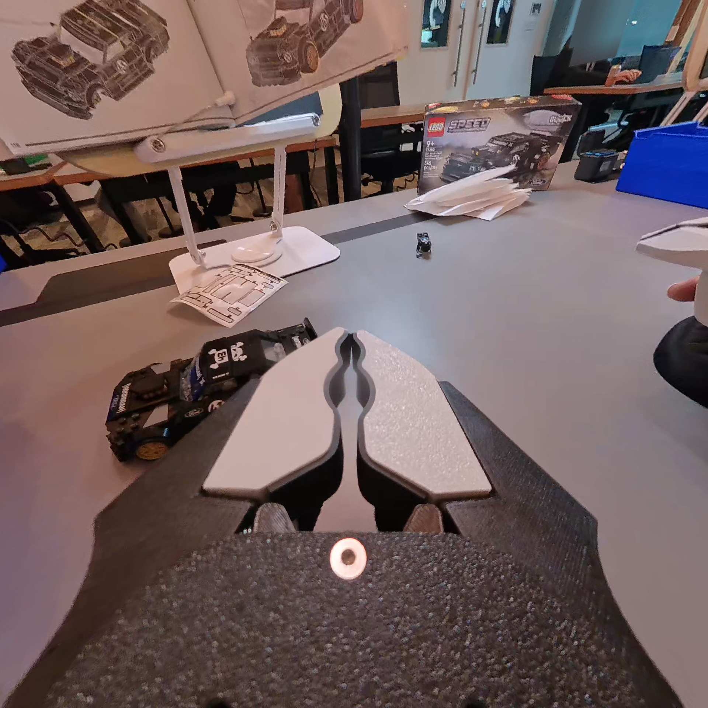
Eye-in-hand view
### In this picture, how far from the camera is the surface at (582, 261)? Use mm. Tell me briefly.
Approximately 388 mm.

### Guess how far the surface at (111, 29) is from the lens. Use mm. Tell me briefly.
Approximately 230 mm.

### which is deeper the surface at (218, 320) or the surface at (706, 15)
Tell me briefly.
The surface at (706, 15) lies farther out.

